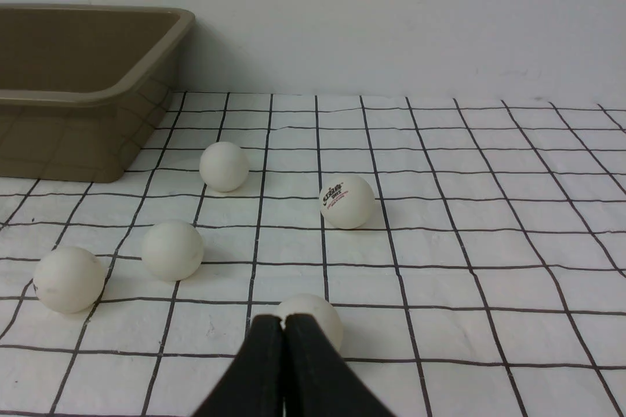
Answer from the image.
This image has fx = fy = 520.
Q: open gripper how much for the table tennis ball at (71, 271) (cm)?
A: I'd estimate 3.7 cm.
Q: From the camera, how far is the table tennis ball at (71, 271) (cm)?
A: Its depth is about 29.3 cm.
